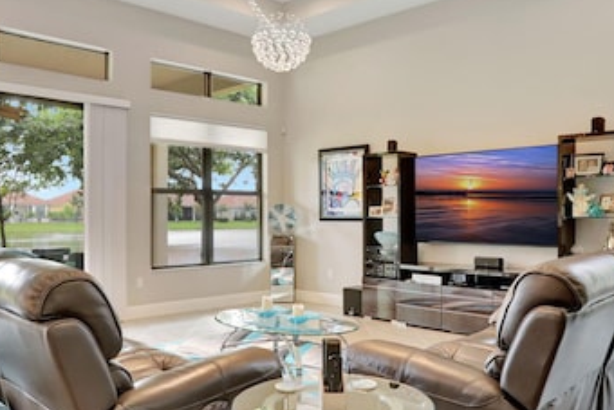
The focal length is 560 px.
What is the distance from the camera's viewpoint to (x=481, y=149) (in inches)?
236

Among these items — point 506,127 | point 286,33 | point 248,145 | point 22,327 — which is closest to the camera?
point 22,327

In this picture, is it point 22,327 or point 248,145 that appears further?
point 248,145

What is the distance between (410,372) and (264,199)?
5721mm

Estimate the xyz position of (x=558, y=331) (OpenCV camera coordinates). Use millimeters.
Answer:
(905, 453, 1968)

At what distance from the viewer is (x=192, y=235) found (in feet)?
23.4

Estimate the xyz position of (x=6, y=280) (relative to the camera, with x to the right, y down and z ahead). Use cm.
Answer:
(-113, 29, 213)

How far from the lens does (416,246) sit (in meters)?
6.56

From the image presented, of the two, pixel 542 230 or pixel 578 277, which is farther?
pixel 542 230

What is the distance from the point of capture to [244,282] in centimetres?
759

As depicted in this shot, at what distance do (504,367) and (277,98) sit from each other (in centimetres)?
637

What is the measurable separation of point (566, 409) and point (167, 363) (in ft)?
6.15

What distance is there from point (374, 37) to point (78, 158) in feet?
12.5

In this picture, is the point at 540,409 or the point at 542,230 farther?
the point at 542,230

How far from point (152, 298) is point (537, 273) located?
17.6 ft

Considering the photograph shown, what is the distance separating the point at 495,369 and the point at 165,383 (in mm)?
1279

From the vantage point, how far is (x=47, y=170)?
603 cm

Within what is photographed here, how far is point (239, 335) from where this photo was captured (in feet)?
17.6

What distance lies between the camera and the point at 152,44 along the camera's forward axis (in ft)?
21.7

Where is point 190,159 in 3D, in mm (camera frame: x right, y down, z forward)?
(-1471, -576, 7110)

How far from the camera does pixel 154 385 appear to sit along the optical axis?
6.85 ft

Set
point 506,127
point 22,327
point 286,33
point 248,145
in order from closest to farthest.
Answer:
point 22,327, point 286,33, point 506,127, point 248,145

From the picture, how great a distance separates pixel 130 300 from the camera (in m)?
6.48
